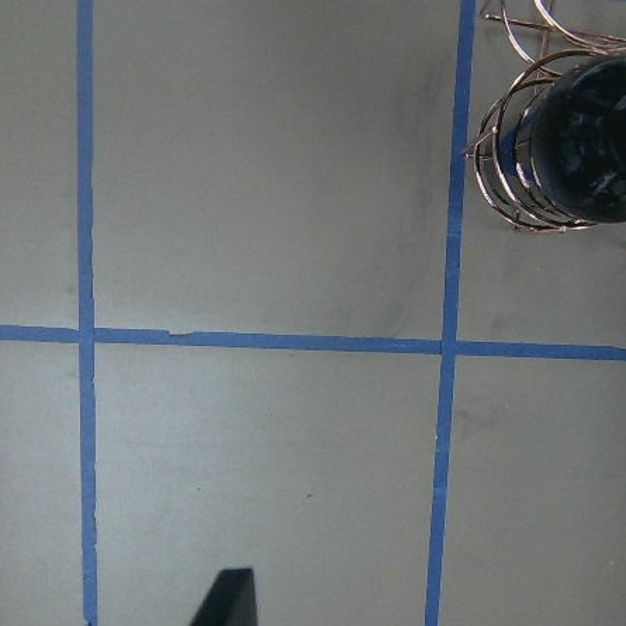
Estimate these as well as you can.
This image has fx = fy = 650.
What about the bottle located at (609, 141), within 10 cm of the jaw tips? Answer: No
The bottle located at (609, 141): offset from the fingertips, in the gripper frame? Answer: 7.0 cm right, 12.7 cm up and 10.9 cm forward
